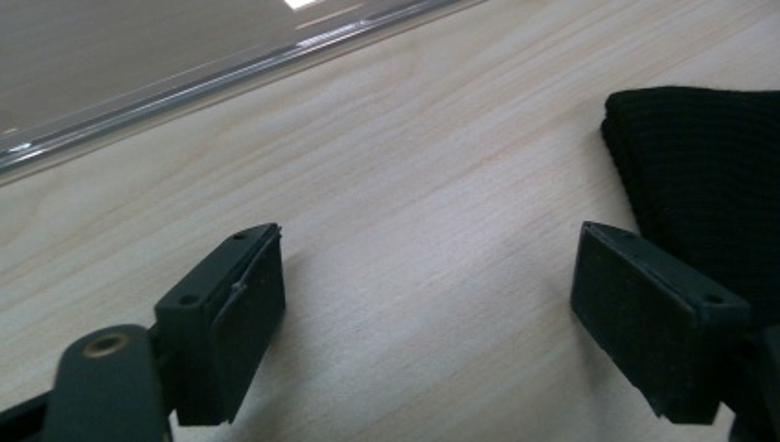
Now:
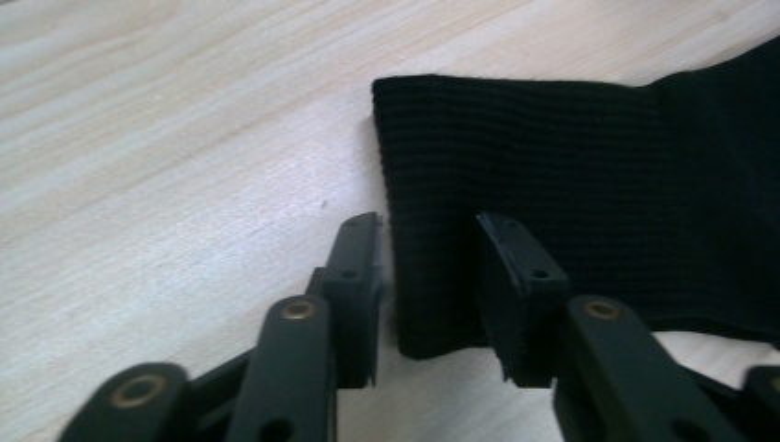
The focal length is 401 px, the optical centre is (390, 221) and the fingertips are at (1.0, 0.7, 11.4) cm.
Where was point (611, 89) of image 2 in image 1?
out of view
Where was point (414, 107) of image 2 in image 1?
[667, 132]
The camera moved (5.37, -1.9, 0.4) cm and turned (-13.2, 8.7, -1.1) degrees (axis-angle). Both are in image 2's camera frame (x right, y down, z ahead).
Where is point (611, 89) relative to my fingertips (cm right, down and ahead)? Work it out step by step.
Match in image 1: out of view, so can't triangulate
Depth by eye ≈ 12.8 cm
Right of the camera = (x - centre x) · depth / focal length = (611 - 390) · 12.8 / 401 = 7.1 cm
Down from the camera = (y - centre y) · depth / focal length = (89 - 221) · 12.8 / 401 = -4.2 cm
From the fingertips = (right, down, depth) - fingertips = (7.1, -4.2, 12.8) - (1.0, 0.7, 11.4) = (6.1, -4.9, 1.4) cm
Between the fingers? no
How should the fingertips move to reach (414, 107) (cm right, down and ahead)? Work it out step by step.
Match in image 1: (667, 132)
Lens distortion: small
Corrected for the turn = (667, 132) rotated by (13.2, -8.7, 1.1) degrees = (604, 46)
Shift in x = 604 - 414 = 190 px
Pixels from centre = 604 - 390 = 214 px
Depth = (focal length · move right - pixels from centre · move ahead) / shift = (401 · 5.37 - 214 · 0.4) / 190 = (2153.37 - 85.6) / 190 = 2067.77 / 190 = 10.9 cm
Right of the camera = (x - centre x) · depth / focal length = (414 - 390) · 10.9 / 401 = 0.7 cm
Down from the camera = (y - centre y) · depth / focal length = (107 - 221) · 10.9 / 401 = -3.1 cm
From the fingertips = (right, down, depth) - fingertips = (0.7, -3.1, 10.9) - (1.0, 0.7, 11.4) = (-0.3, -3.8, -0.5) cm
Between the fingers? no
